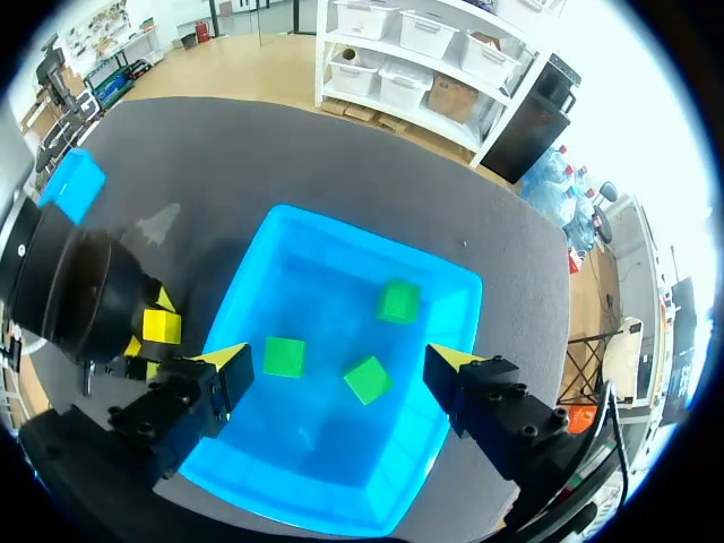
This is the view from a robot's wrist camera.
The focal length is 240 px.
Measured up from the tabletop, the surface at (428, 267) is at 7.2 cm.
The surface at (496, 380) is 15.2 cm above the tabletop.
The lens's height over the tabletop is 21.8 cm.
